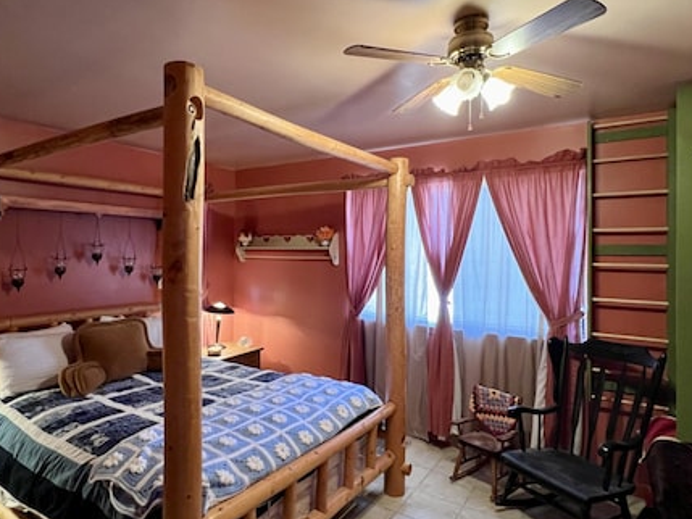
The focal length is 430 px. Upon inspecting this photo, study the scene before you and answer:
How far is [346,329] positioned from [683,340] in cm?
240

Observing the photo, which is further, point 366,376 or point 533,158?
point 366,376

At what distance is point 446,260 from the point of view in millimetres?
3576

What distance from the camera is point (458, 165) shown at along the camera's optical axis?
360 cm

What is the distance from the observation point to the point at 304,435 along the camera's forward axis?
2.17 meters

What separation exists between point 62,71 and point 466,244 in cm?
294

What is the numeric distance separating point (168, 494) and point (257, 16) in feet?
6.03

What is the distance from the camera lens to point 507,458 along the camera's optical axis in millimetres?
2630

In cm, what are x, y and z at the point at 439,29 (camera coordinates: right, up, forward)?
(38, 96, 187)

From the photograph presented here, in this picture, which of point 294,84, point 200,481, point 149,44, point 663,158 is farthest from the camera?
point 663,158

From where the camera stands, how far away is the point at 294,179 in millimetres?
4376

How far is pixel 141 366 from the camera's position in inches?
120

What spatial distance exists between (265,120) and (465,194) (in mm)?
2118

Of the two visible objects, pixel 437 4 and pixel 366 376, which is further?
pixel 366 376

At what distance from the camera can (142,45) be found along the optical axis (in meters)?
1.92

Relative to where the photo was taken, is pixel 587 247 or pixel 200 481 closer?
pixel 200 481

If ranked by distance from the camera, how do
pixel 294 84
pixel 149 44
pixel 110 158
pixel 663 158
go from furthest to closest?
pixel 110 158 → pixel 663 158 → pixel 294 84 → pixel 149 44

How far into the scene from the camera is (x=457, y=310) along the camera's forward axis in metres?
3.58

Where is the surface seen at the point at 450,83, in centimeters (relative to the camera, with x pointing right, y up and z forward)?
(41, 71, 180)

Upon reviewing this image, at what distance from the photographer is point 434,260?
3612 mm

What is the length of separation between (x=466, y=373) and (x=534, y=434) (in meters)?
0.62

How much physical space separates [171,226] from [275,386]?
5.52ft

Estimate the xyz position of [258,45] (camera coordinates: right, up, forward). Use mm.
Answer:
(-407, 972, 1960)
